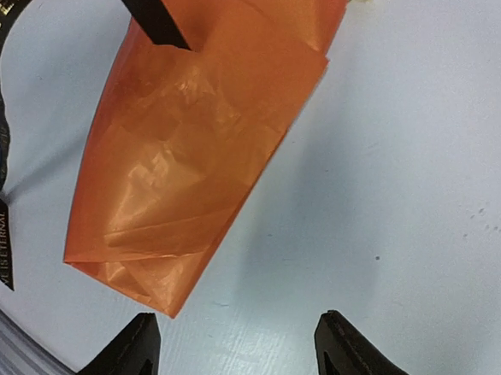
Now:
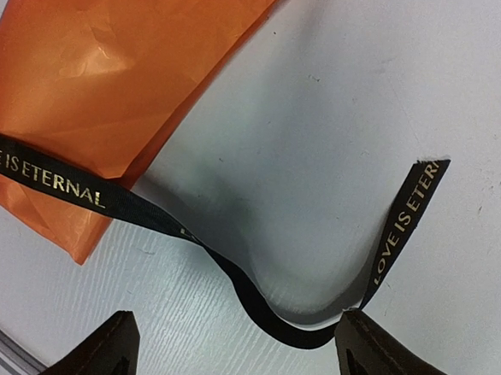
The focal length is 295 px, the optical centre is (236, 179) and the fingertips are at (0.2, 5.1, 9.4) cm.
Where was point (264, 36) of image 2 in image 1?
[286, 145]
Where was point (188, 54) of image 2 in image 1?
[240, 167]
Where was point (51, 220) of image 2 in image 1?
[150, 288]
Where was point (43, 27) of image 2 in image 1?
[134, 152]
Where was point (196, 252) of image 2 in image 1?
[259, 300]
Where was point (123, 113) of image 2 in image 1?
[201, 209]
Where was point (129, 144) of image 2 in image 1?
[208, 230]
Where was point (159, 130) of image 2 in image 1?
[228, 218]
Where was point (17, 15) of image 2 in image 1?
[113, 143]
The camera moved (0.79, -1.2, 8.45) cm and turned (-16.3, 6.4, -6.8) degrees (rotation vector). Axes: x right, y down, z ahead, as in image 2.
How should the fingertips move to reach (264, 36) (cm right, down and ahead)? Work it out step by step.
Same point in image 1: (286, 145)
Lens distortion: too large to triangulate
Estimated depth ~ 17.6 cm
Right of the camera ~ 1.8 cm
Down from the camera ~ -9.4 cm
From the fingertips = (right, down, depth) - fingertips = (1.8, -9.4, 17.6) - (0.2, 5.1, 9.4) = (1.6, -14.5, 8.2) cm
Between the fingers? no
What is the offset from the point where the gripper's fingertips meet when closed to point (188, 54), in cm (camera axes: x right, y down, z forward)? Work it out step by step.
Same point in image 1: (240, 167)
Lens distortion: too large to triangulate
Estimated depth ~ 15.0 cm
Right of the camera ~ -2.6 cm
Down from the camera ~ -6.9 cm
From the fingertips = (right, down, depth) - fingertips = (-2.6, -6.9, 15.0) - (0.2, 5.1, 9.4) = (-2.8, -12.0, 5.6) cm
Between the fingers? no
